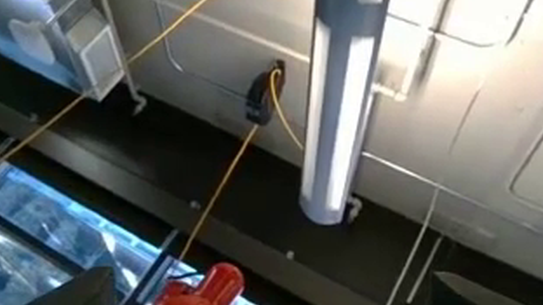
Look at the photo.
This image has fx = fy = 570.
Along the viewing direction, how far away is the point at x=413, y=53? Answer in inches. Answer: It's 106 in away.
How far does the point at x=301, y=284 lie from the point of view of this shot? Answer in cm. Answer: Somewhere near 349 cm.
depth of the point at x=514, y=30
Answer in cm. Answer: Approximately 236 cm.
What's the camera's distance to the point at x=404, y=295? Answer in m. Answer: That's 3.48 m.
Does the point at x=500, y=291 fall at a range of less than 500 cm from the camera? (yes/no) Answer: Yes.
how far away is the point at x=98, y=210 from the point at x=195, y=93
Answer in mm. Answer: Looks like 1031 mm.
